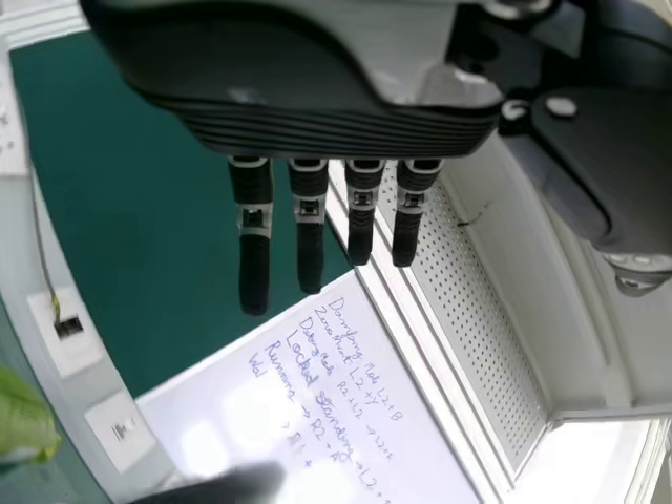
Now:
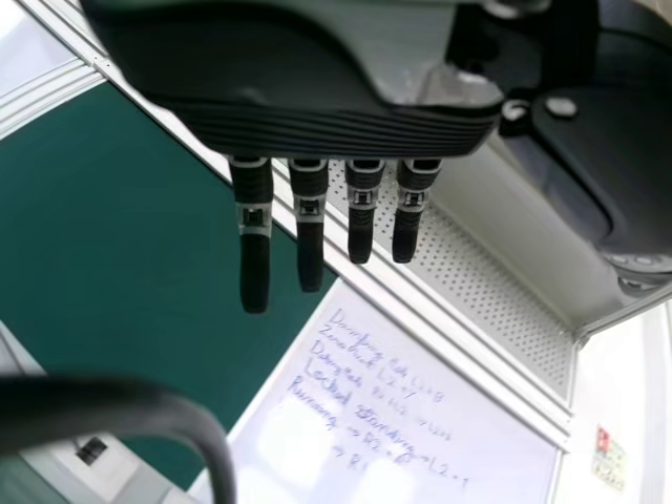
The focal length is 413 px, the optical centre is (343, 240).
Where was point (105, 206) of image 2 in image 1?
[168, 122]
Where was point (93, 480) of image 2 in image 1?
[58, 354]
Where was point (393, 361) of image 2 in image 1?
[369, 365]
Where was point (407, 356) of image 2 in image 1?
[384, 366]
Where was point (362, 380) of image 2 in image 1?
[334, 370]
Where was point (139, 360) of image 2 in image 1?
[142, 268]
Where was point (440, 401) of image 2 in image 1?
[397, 420]
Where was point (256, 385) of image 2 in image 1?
[236, 334]
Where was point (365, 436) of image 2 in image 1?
[315, 421]
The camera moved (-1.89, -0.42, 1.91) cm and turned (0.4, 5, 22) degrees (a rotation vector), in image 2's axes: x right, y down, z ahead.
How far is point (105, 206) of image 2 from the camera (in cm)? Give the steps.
In image 1: (168, 122)
Lens distortion: too large to triangulate
Estimated depth ≈ 54.3 cm
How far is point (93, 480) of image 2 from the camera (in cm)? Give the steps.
In image 1: (58, 354)
Lens distortion: too large to triangulate
Estimated depth ≈ 31.5 cm
